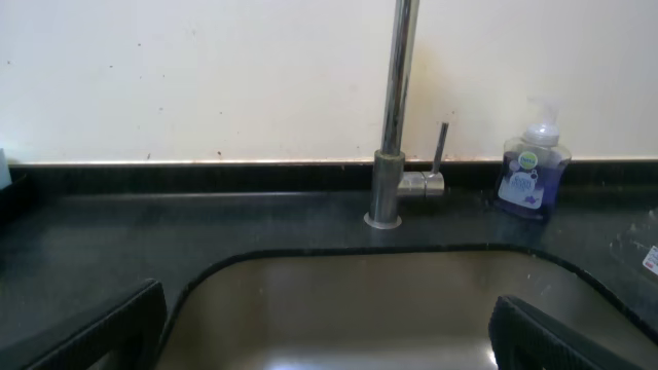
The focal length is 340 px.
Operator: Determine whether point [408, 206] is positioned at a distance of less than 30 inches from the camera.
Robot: yes
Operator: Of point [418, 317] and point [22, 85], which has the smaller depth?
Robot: point [418, 317]
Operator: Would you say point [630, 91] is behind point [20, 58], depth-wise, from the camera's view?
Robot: yes
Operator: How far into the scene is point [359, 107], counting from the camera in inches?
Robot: 18.1 inches
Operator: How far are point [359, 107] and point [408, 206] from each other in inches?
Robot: 5.9 inches
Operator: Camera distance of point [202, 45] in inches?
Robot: 16.2 inches
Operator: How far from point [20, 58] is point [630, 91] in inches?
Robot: 31.6 inches
